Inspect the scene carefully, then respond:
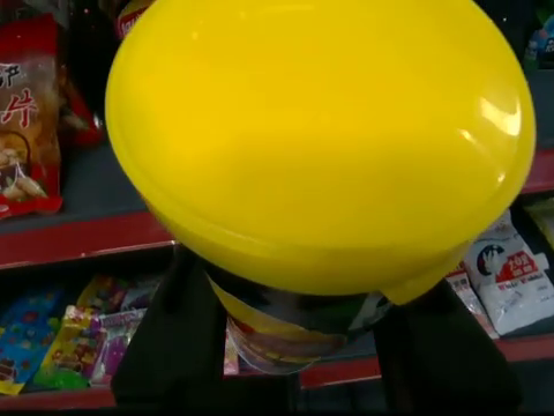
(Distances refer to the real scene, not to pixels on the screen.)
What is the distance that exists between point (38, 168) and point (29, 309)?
53.7 cm

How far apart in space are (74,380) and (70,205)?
0.443 meters

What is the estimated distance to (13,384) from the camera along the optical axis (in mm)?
689

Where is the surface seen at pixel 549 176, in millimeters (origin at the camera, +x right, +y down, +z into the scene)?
(261, -30, 366)

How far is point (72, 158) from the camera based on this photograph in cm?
50.2

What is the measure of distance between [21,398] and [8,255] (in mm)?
438

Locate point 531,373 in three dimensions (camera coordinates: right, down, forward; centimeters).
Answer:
(64.6, 42.1, 96.0)

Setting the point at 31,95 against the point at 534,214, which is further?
the point at 534,214

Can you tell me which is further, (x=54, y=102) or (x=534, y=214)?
(x=534, y=214)

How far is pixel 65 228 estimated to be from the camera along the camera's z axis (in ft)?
1.293

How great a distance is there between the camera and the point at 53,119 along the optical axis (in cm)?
46.9

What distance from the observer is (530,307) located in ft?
2.152

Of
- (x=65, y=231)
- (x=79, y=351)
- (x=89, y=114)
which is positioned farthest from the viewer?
(x=79, y=351)

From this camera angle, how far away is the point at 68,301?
82.4 centimetres

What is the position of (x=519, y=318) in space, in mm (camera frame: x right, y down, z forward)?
(417, 189, 650)

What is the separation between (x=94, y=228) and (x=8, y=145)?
15.2 cm

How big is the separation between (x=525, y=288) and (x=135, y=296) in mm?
757

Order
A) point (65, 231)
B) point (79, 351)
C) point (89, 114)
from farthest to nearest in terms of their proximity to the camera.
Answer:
point (79, 351) > point (89, 114) > point (65, 231)

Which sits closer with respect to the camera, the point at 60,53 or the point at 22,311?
the point at 60,53

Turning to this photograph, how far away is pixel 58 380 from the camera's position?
68.1 centimetres

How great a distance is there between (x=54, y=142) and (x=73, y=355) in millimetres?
467

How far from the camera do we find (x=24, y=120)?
0.438 m

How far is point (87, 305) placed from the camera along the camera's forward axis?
0.794 m
